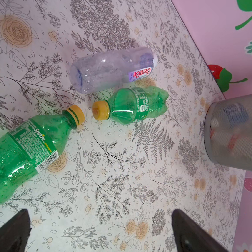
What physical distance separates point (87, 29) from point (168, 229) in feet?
1.591

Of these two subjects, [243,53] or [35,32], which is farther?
[243,53]

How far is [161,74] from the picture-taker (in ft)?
1.325

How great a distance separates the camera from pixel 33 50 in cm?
20.5

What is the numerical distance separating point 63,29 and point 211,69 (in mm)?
561

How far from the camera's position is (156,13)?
1.297 feet

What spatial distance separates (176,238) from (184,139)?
15.66 inches

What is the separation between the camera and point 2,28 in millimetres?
181

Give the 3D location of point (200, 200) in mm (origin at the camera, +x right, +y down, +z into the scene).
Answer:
(239, 233, 518)

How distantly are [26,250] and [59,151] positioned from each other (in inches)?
6.03

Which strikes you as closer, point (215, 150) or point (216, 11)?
point (216, 11)

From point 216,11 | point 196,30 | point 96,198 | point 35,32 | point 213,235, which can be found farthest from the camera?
point 213,235

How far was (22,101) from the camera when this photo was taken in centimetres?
19.2

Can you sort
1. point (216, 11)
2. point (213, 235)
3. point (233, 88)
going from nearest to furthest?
point (216, 11), point (213, 235), point (233, 88)

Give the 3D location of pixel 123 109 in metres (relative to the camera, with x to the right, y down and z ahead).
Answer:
(-0.008, -0.026, 0.249)

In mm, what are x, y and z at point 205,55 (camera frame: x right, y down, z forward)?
(266, -226, 576)

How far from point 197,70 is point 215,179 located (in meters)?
0.372

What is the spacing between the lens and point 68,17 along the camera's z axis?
24.4 cm

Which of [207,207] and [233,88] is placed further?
[233,88]

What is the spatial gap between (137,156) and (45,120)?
0.729 feet

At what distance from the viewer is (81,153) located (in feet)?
0.820

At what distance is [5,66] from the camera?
7.13 inches

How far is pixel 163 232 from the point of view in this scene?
0.392m
